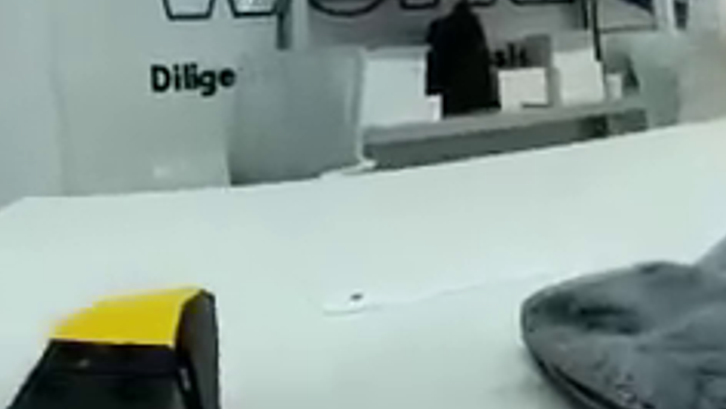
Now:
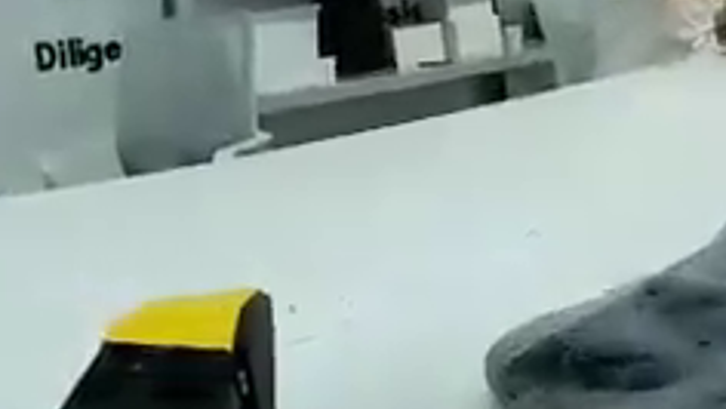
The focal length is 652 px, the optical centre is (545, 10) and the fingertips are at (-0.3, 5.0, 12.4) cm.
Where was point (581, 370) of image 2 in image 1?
[584, 316]
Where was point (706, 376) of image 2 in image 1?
[670, 325]
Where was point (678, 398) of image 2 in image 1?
[645, 337]
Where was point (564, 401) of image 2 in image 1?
[567, 335]
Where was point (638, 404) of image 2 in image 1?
[614, 338]
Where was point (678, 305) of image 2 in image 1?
[666, 281]
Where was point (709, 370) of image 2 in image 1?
[673, 321]
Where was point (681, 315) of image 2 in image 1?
[667, 287]
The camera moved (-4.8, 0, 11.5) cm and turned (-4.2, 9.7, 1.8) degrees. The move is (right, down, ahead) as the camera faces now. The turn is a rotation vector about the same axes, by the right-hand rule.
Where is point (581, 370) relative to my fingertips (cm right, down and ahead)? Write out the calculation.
In image 1: (584, 316)
Lens distortion: too large to triangulate
Estimated depth ≈ 23.9 cm
Right of the camera ≈ 1.5 cm
Down from the camera ≈ 14.9 cm
From the fingertips = (right, down, depth) − fingertips = (1.5, 14.9, 23.9) − (-0.3, 5.0, 12.4) = (1.8, 9.9, 11.5) cm
Would closing now pinch that exact spot? no
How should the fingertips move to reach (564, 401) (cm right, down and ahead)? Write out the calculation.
In image 1: (567, 335)
Lens distortion: too large to triangulate
Estimated depth ≈ 22.6 cm
Right of the camera ≈ 0.8 cm
Down from the camera ≈ 15.6 cm
From the fingertips = (right, down, depth) − fingertips = (0.8, 15.6, 22.6) − (-0.3, 5.0, 12.4) = (1.1, 10.6, 10.2) cm
Would closing now pinch that exact spot? no
